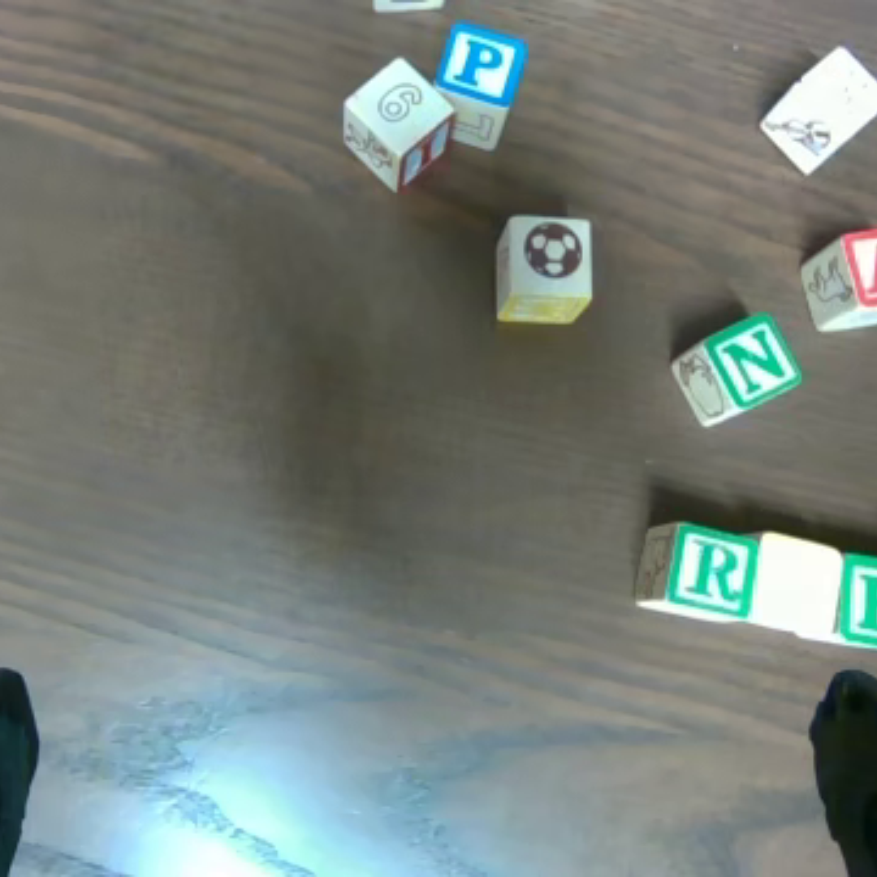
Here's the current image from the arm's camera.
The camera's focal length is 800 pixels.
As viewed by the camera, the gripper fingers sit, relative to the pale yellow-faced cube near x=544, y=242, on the left.
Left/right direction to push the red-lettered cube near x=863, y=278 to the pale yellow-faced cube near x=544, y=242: left.
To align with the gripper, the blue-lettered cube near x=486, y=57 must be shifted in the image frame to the left.
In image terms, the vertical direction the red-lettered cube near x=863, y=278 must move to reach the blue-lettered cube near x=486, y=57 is up.
